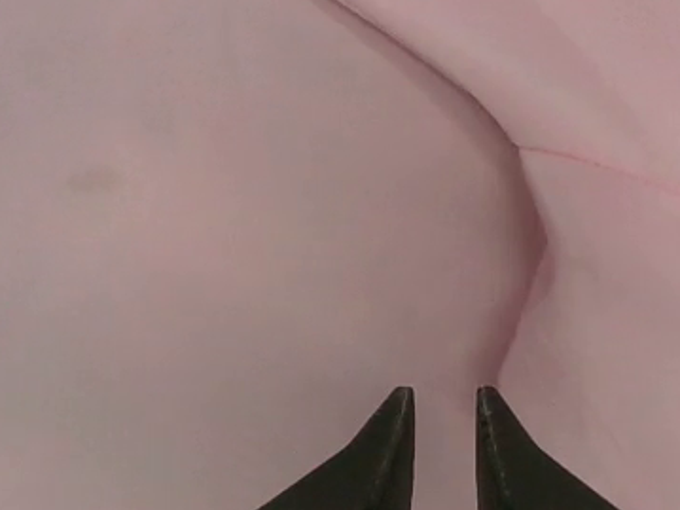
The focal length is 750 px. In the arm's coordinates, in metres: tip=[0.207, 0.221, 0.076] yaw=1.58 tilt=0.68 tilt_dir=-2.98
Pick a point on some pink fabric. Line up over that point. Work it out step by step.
Pink fabric: pixel (614, 131)
Where the gripper would land: (474, 333)
Offset right in the image ≈ 0.037 m
Offset up in the image ≈ 0.055 m
Image right, in the arm's axes = (cos(yaw), sin(yaw)) = (cos(1.58), sin(1.58)) = (-0.009, 1.000)
Image up, in the arm's axes = (-sin(yaw), cos(yaw)) = (-1.000, -0.009)
Move = offset right × image right + offset up × image up = 0.037 × (-0.009, 1.000) + 0.055 × (-1.000, -0.009) = (-0.055, 0.037) m
New position = tip + move = (0.207, 0.221) + (-0.055, 0.037) = (0.152, 0.258) m
Distance to move = √((-0.055)² + 0.037²) = 0.066 m
Lined up before the move (within 0.02 m)? 0.066 ≥ 0.02, so no
